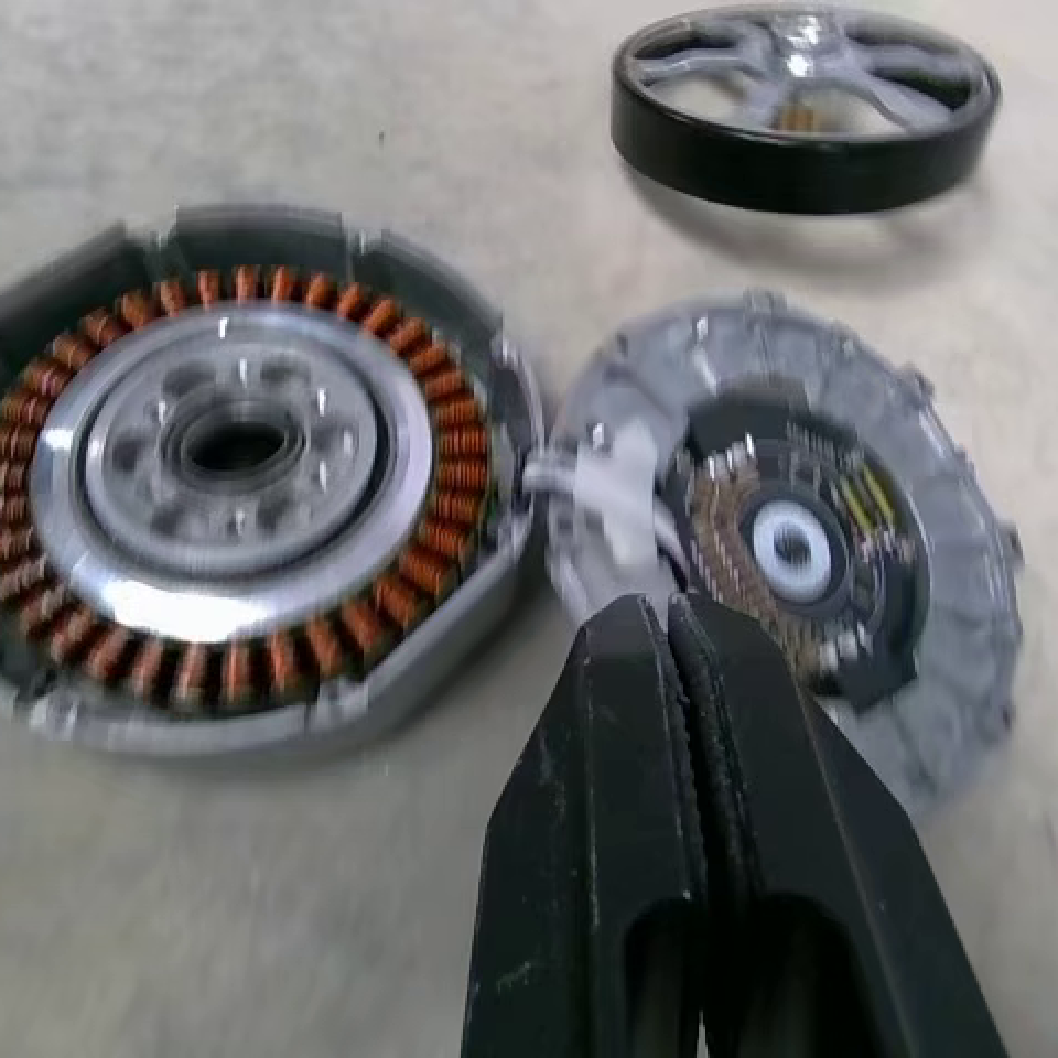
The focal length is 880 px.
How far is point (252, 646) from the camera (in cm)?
11.6
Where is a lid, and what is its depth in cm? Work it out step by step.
Location: (810, 549)
Endpoints: (572, 392), (1017, 649)
Apparent span = √((1017 - 572)² + (649 - 392)²) = 514 px
Actual span ≈ 8.1 cm
Distance = focal length × actual span / apparent span = 880 × 8.1 / 514 = 13.9 cm
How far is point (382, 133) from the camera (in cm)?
19.2
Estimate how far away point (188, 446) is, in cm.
12.8
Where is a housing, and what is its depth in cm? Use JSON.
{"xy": [214, 466], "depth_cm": 13.1}
